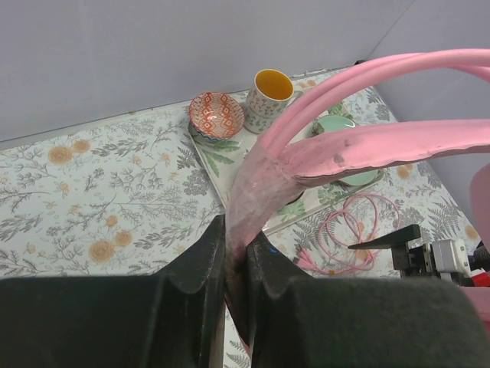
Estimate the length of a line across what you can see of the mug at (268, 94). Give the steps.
True size ≈ 12.0 cm
Edges: (246, 116), (286, 77)
Size in pixels = sqrt((286 - 246)^2 + (116 - 77)^2) = 56 px
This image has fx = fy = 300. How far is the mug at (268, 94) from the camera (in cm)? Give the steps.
Depth = focal length * true size / size in pixels = 300 * 12.0 / 56 = 64.3 cm
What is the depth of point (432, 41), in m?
0.784
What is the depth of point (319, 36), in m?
0.742
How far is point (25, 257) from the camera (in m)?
0.480
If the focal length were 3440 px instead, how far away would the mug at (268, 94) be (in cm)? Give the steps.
Depth = focal length * true size / size in pixels = 3440 * 12.0 / 56 = 737.1 cm
